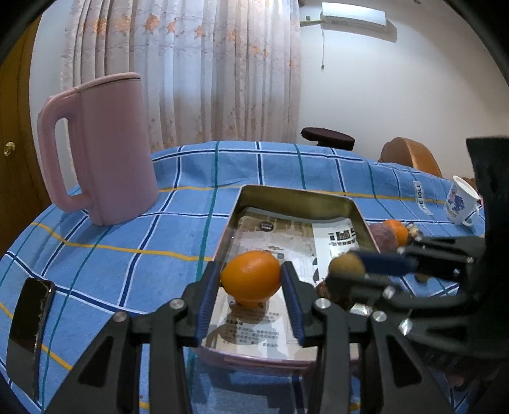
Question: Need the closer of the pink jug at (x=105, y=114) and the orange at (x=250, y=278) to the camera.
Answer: orange

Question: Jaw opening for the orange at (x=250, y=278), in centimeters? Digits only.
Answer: 3.7

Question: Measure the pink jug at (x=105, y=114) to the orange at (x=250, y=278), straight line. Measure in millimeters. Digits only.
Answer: 256

